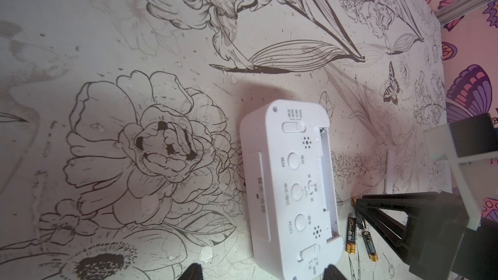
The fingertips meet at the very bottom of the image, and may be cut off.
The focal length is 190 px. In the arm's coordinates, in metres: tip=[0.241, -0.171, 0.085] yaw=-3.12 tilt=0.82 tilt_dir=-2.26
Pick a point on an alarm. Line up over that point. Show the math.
Alarm: at (291, 191)
Spot straight below the gripper: (210, 242)
Offset right in the image ≈ 0.045 m
Offset up in the image ≈ 0.038 m
Image right, in the arm's axes = (cos(yaw), sin(yaw)) = (cos(-3.12), sin(-3.12)) = (-1.000, -0.022)
Image up, in the arm's axes = (-sin(yaw), cos(yaw)) = (0.022, -1.000)
Move = offset right × image right + offset up × image up = 0.045 × (-1.000, -0.022) + 0.038 × (0.022, -1.000) = (-0.044, -0.039) m
New position = tip + move = (0.241, -0.171) + (-0.044, -0.039) = (0.197, -0.210) m
Length of the move = √((-0.044)² + (-0.039)²) = 0.059 m
Lined up to begin with (within 0.02 m)? 0.059 ≥ 0.02, so no
